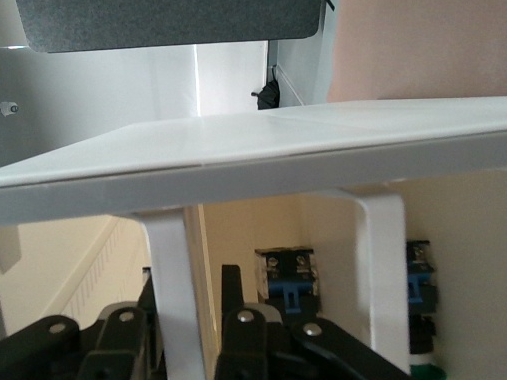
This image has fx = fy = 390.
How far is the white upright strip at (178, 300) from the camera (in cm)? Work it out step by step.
Actual size ≈ 1.2 cm
Endpoints: (156, 304), (195, 298)
Size in the image = √((195 − 156)² + (304 − 298)²) = 39 px
Distance from the camera = focal length × actual size ÷ size in the image = 390 × 1.2 ÷ 39 = 12.0 cm
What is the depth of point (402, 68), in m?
0.392
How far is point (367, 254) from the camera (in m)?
0.126
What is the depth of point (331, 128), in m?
0.159
